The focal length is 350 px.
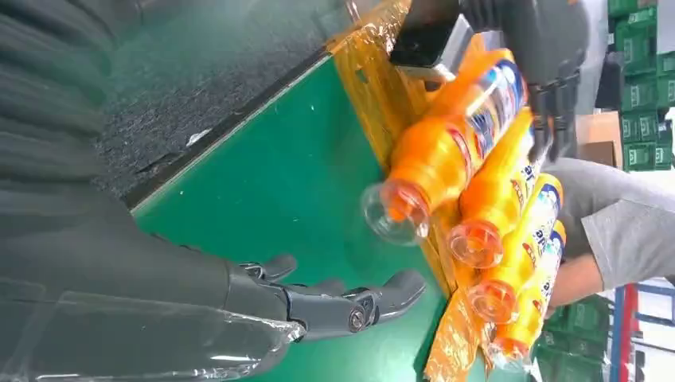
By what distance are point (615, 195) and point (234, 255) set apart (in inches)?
29.92

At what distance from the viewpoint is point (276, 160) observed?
0.243m

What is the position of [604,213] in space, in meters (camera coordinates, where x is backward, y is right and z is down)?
(-0.663, 0.519, 0.039)

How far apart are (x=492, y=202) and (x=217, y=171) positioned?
299 millimetres

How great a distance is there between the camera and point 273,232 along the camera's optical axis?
24.2cm

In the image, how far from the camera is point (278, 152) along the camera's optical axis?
0.801 ft

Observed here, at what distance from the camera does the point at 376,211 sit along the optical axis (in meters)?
0.296

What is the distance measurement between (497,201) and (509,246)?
0.123 m

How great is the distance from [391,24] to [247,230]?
0.794 feet

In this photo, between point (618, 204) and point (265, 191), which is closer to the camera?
point (265, 191)

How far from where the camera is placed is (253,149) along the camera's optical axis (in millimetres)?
228

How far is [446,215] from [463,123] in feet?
0.517

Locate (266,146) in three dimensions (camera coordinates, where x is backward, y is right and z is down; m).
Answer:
(-0.236, -0.050, -0.032)

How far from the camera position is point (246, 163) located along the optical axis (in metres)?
0.225

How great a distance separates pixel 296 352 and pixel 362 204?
134 millimetres

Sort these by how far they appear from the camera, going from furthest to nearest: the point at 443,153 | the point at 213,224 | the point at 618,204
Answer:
1. the point at 618,204
2. the point at 443,153
3. the point at 213,224

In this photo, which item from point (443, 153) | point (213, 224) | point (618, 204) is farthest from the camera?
point (618, 204)

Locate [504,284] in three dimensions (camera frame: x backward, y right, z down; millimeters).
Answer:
(-429, 208, 114)

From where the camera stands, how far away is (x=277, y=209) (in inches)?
9.59

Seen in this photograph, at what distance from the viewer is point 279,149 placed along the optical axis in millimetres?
244

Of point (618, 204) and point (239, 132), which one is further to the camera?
point (618, 204)

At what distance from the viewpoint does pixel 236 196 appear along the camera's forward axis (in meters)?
0.220
